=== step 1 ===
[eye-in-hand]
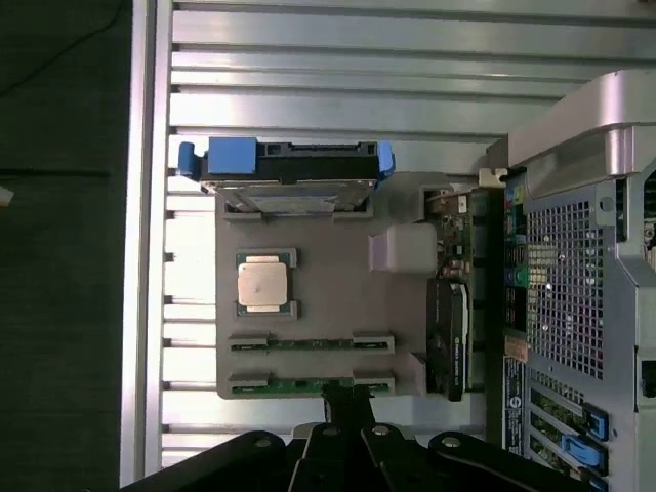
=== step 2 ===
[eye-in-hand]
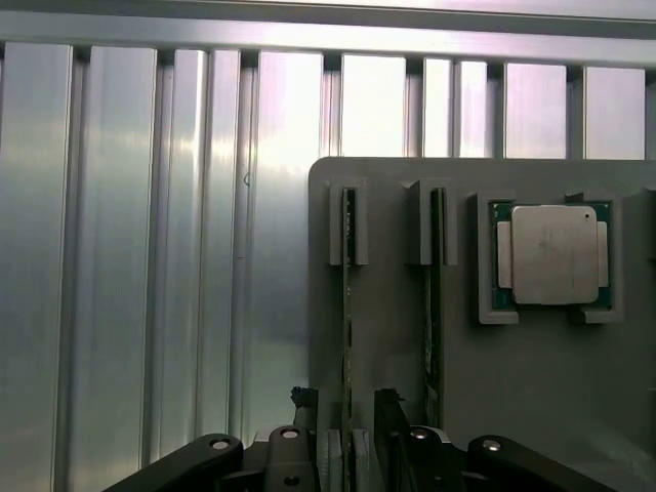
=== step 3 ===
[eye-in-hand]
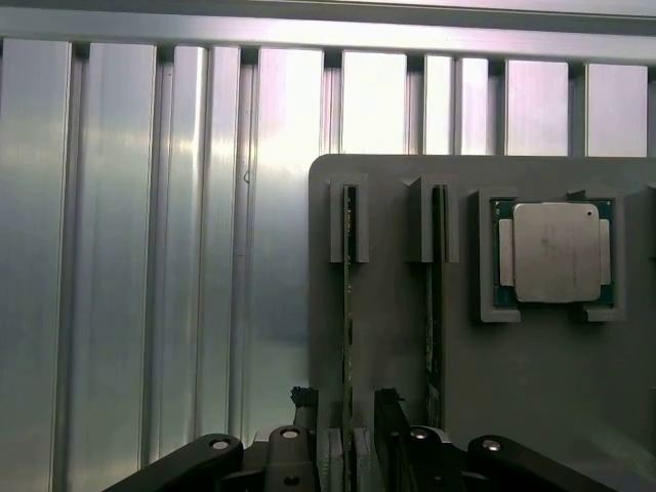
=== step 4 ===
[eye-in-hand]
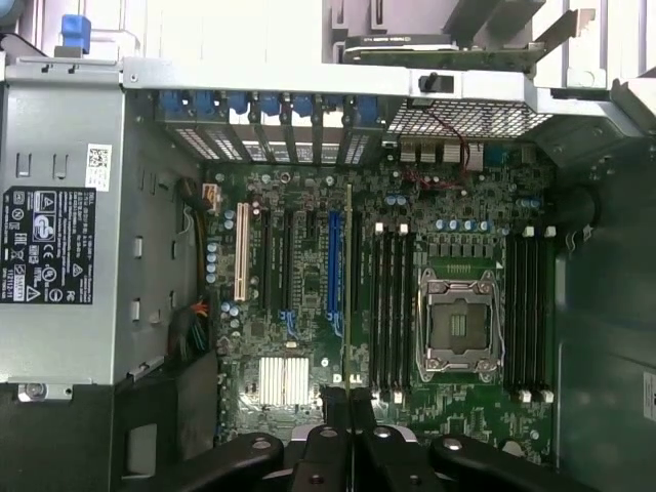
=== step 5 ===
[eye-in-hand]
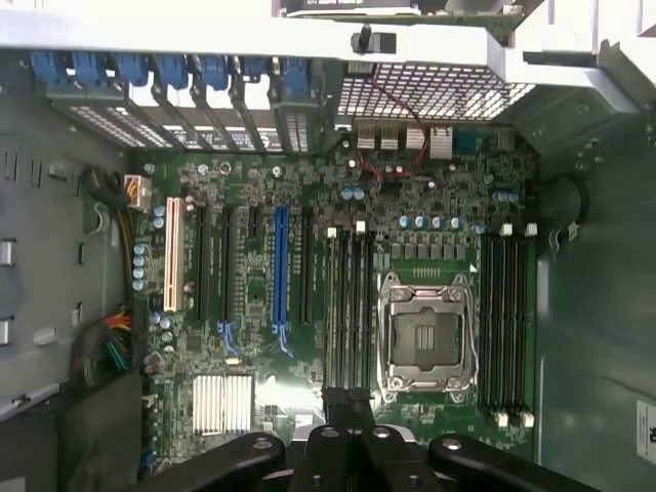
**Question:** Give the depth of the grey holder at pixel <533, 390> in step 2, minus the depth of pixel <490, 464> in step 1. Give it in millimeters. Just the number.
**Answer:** 92

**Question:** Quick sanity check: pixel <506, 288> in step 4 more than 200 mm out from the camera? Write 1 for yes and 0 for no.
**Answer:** 1

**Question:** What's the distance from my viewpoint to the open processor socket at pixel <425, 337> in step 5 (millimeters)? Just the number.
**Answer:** 320

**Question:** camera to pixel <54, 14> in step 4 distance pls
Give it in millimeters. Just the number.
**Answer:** 386

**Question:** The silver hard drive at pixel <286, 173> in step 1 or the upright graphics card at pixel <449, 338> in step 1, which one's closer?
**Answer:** silver hard drive

